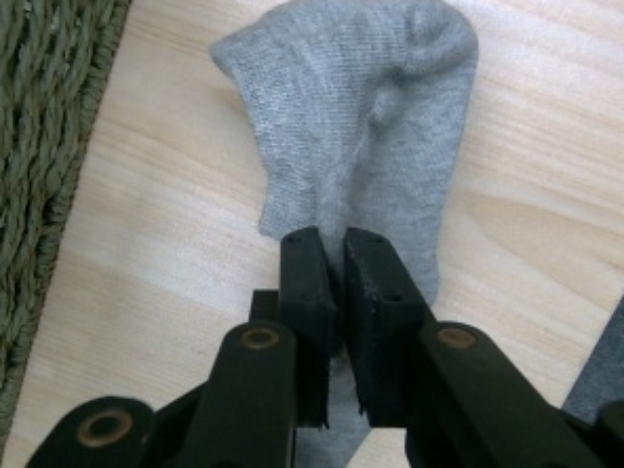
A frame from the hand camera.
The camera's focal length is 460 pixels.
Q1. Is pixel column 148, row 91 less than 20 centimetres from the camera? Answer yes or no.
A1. yes

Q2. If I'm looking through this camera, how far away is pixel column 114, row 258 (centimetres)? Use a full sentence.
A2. From where the picture was taken, pixel column 114, row 258 is about 15.5 centimetres away.

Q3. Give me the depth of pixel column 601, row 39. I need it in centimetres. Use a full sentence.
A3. The distance from the camera to pixel column 601, row 39 is 13.4 centimetres.

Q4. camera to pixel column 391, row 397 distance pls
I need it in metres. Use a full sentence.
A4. Pixel column 391, row 397 appears at a camera distance of 0.080 metres.

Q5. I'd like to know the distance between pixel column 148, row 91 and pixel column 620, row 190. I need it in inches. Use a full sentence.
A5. The actual distance between pixel column 148, row 91 and pixel column 620, row 190 is close to 5.8 inches.

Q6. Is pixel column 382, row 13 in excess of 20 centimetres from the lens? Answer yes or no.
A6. no

